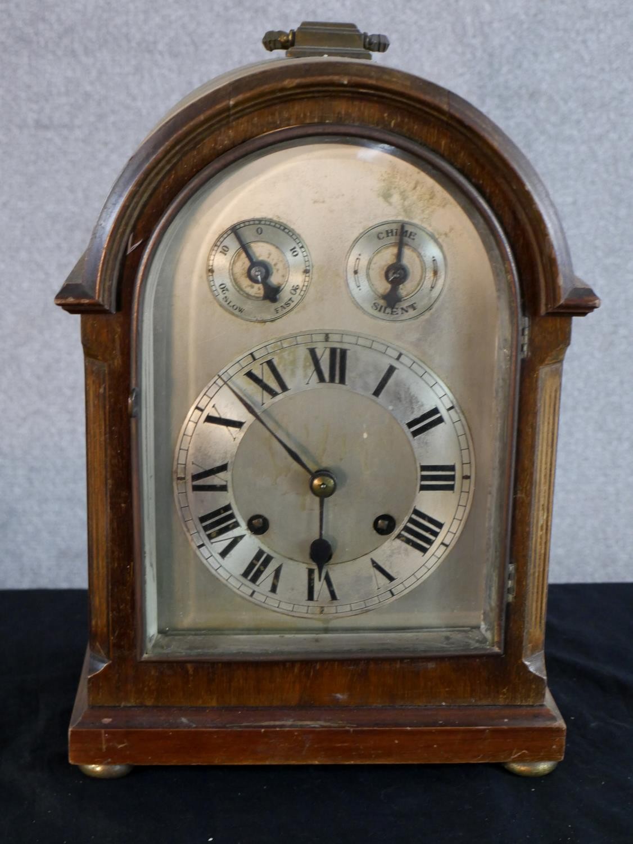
### Measure the straight-line distance from the arched dome top seen at x=325, y=104 to the subsidiary regulation dial seen at x=259, y=269. (Unit: cm) Format: JSON
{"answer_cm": 8.9}

### Give me the range from the camera to the silvered dial seen at x=324, y=474. (Unit: cm) Format: JSON
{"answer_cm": 76.7}

### Can you tell how far the mantle clock is from the camera? (Unit: cm) Format: JSON
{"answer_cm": 77.1}

### If I'm looking through this camera, how far away is the arched dome top? (Unit: cm) Format: JSON
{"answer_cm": 72.0}

